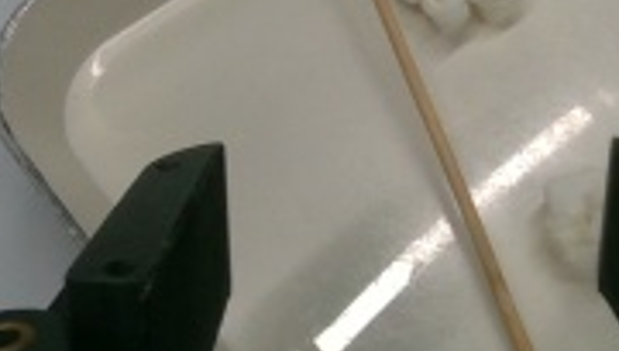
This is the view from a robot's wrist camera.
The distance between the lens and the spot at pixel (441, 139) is 15 cm.
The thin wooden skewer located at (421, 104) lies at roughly 15 cm from the camera.
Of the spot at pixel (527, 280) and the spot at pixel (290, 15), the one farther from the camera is the spot at pixel (290, 15).
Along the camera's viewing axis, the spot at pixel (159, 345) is 7 cm out.
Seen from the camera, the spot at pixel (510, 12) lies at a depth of 16 cm.
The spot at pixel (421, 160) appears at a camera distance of 15 cm.
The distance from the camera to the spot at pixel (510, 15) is 16 cm.
